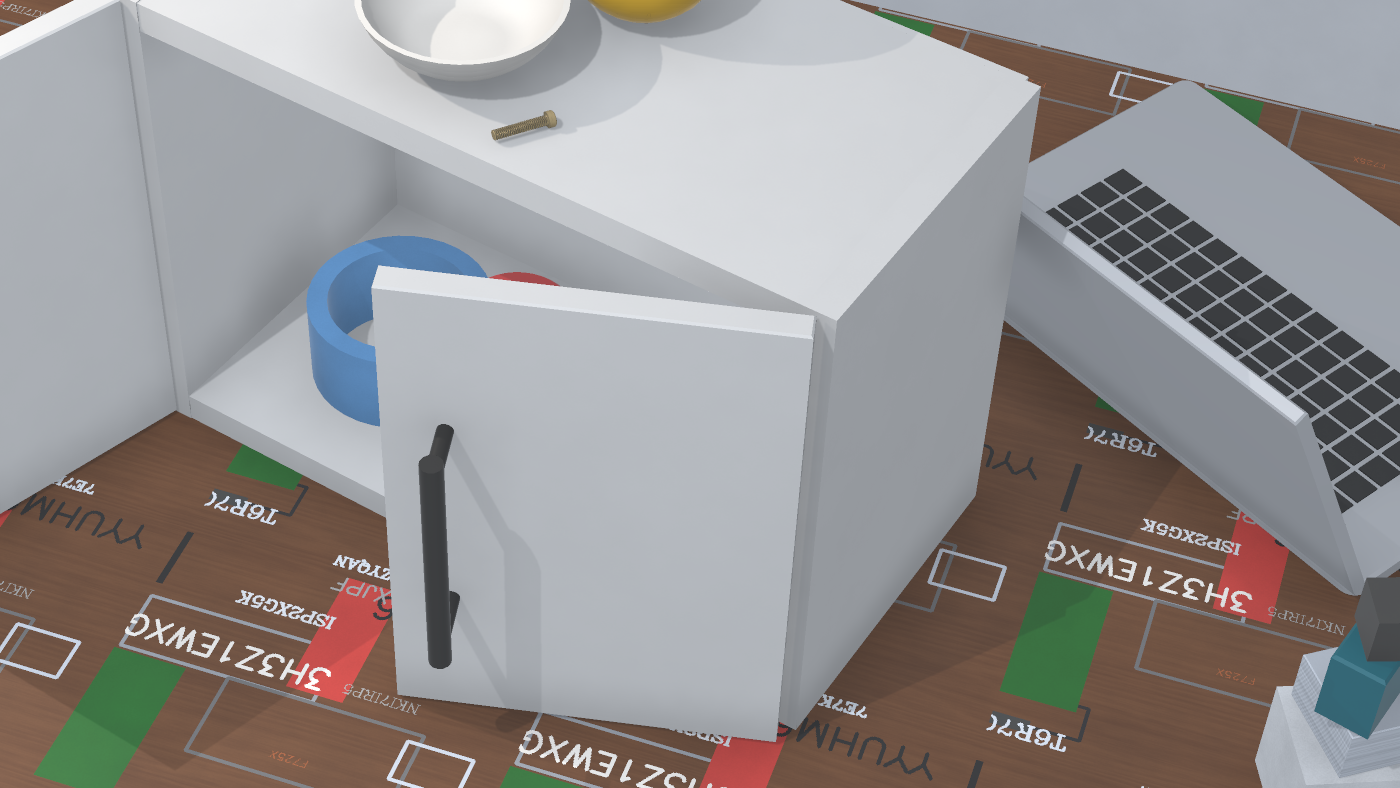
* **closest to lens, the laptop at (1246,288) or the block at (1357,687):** The block
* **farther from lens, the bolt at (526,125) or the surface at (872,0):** The surface at (872,0)
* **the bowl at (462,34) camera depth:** 1.3 m
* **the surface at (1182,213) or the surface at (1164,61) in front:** The surface at (1182,213)
